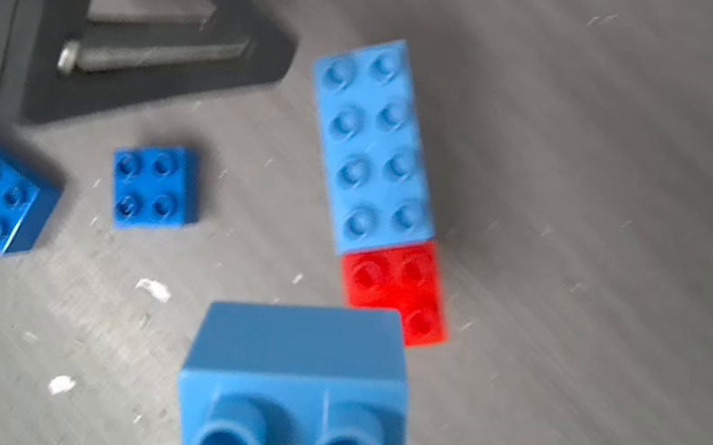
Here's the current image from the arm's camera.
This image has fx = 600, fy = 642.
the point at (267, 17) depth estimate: 16.9 cm
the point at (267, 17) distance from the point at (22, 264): 18.3 cm
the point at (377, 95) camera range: 19.8 cm
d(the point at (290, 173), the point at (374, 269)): 7.9 cm
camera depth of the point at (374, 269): 20.1 cm
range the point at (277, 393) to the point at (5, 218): 22.7 cm
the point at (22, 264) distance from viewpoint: 27.5 cm
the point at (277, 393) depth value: 8.2 cm
